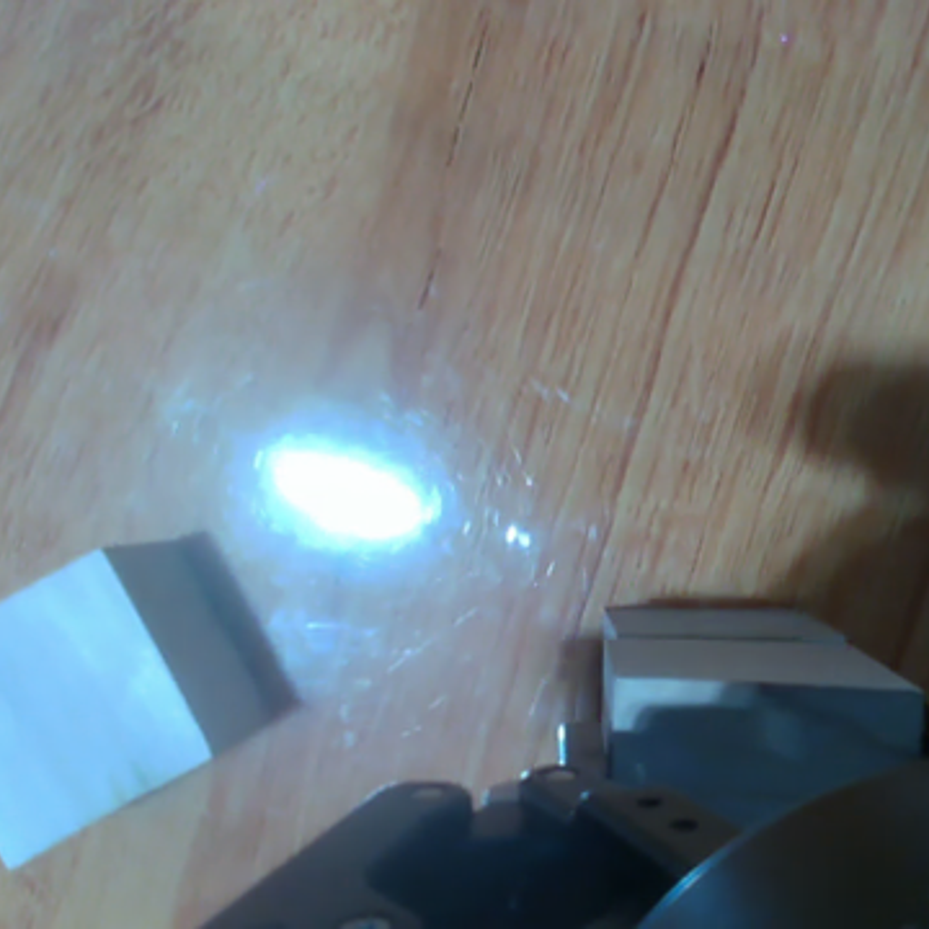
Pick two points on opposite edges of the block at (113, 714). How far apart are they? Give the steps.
Actual size ≈ 4.9 cm
Endpoints: (41, 582), (154, 788)
Apparent size = √((154 − 41)² + (788 − 582)²) = 235 px
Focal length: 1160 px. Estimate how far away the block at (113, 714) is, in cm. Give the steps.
Depth = focal length × actual size / apparent size = 1160 × 4.9 / 235 = 24.2 cm
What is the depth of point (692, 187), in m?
0.293
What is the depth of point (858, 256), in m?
0.293
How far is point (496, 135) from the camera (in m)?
0.294
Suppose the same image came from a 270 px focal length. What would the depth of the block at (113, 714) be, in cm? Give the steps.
Depth = focal length × actual size / apparent size = 270 × 4.9 / 235 = 5.6 cm
